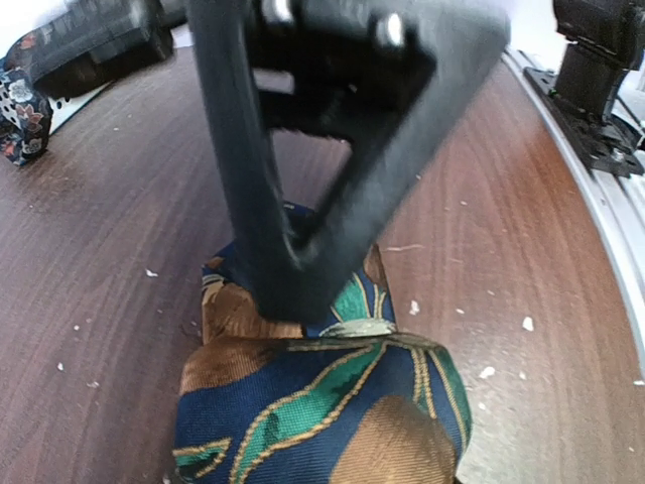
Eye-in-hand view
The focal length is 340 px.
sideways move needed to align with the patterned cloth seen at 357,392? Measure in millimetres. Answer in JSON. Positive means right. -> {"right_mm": 4}
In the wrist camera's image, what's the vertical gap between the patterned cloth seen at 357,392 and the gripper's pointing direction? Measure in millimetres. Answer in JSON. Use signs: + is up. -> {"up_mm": 37}
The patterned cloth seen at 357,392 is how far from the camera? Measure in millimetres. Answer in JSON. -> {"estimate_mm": 61}
